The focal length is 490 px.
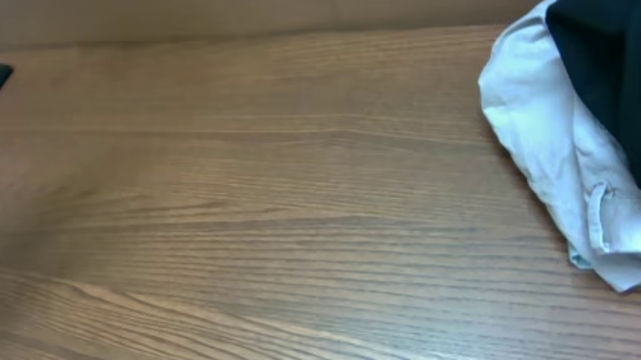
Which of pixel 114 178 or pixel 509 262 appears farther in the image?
pixel 114 178

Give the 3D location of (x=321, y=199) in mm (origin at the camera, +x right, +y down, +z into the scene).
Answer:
(-1, 21, 522)

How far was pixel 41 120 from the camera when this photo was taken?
70.0 cm

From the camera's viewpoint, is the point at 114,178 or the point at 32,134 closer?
the point at 114,178

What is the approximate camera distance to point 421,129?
54.3 cm

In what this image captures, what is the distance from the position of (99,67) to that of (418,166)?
1.679 ft

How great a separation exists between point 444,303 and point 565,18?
0.799 feet

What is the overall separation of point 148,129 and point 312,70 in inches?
8.97

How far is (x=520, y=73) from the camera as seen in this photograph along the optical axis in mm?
473

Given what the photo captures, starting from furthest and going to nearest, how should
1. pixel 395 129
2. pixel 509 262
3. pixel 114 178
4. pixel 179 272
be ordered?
pixel 114 178 > pixel 395 129 > pixel 179 272 > pixel 509 262

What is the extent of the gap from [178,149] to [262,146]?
0.369ft

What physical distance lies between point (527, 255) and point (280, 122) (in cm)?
30.3

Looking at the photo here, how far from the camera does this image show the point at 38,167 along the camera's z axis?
648 millimetres

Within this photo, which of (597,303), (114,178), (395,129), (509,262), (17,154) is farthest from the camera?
(17,154)

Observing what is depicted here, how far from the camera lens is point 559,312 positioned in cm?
41.7

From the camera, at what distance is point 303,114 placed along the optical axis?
0.591m

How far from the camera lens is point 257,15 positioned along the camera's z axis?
650mm

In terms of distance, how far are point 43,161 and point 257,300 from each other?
39.8 cm

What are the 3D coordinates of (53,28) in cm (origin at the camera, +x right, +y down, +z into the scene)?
(-42.2, -24.1, 75.0)

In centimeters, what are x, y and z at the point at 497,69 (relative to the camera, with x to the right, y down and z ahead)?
(16.0, -10.1, 48.2)

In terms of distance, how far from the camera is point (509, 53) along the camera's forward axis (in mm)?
482

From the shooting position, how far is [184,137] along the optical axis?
2.016 feet

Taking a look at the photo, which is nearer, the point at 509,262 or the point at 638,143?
the point at 638,143
